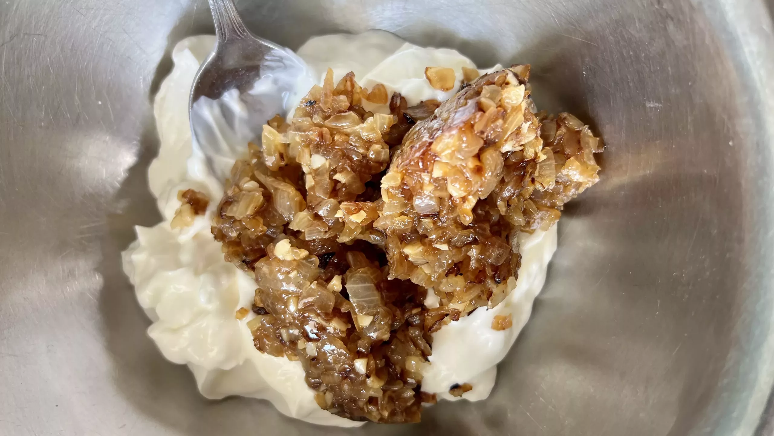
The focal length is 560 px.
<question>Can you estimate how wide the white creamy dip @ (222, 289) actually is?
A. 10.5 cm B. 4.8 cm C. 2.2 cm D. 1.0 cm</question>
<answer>A.</answer>
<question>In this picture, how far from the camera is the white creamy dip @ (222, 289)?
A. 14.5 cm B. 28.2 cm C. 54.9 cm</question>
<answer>A.</answer>
